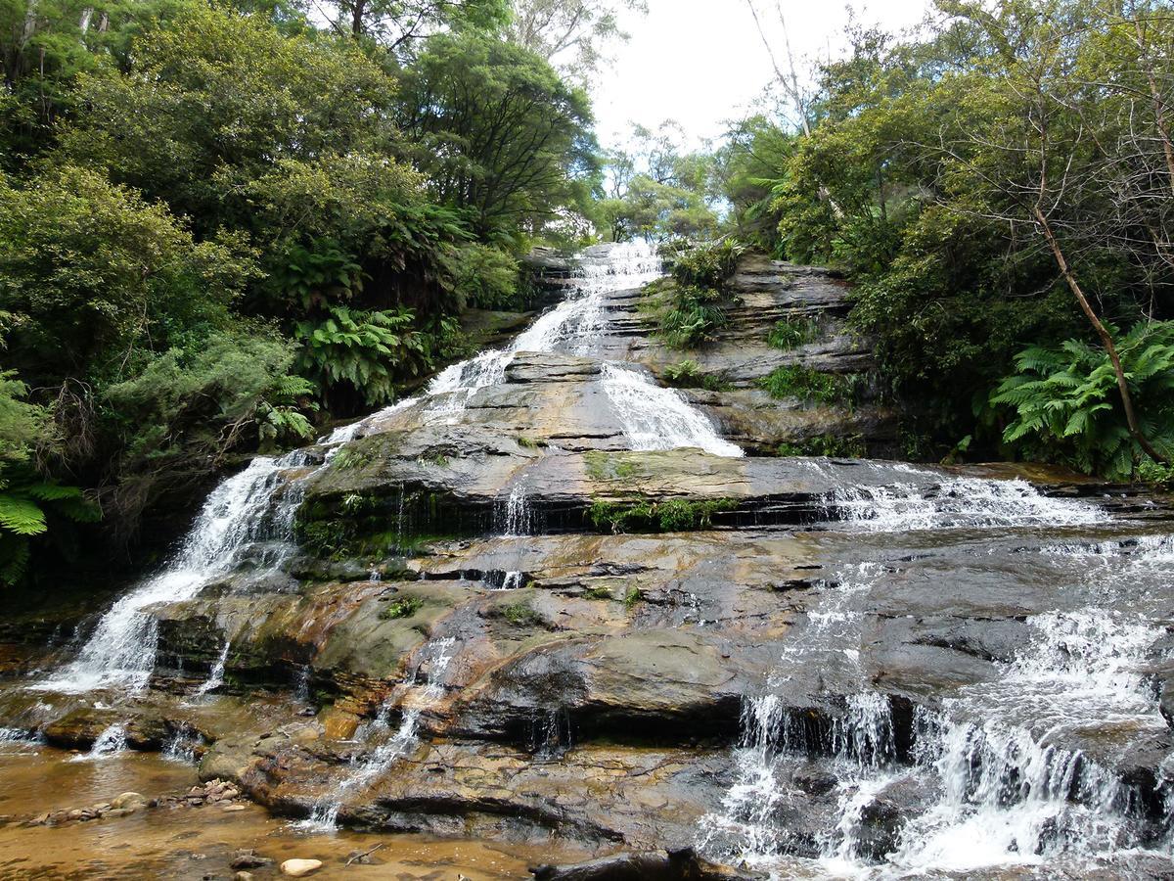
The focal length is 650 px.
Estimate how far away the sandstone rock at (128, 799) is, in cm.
563.3
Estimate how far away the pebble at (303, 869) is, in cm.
435.9
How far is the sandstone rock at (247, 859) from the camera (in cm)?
446.5
